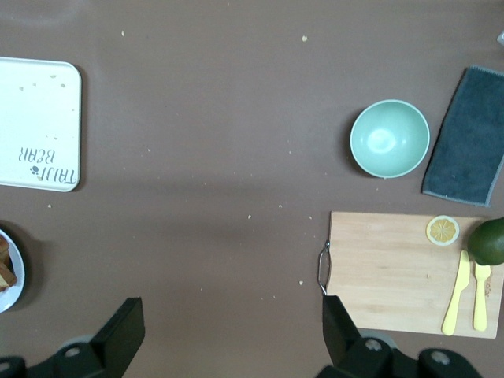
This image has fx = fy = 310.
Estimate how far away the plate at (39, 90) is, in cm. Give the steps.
Actual size ≈ 26.6 cm
Opposite edges: (40, 61), (40, 188)
Apparent size = 188 − 61 = 127 px
Distance = focal length × actual size / apparent size = 310 × 26.6 / 127 = 64.9 cm
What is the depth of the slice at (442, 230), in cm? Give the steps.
Actual size ≈ 5.8 cm
Opposite edges: (431, 242), (454, 219)
Apparent size = √((454 − 431)² + (242 − 219)²) = 33 px
Distance = focal length × actual size / apparent size = 310 × 5.8 / 33 = 54.5 cm
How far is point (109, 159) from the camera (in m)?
0.638
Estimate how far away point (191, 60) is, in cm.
59.6
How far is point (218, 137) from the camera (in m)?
0.608
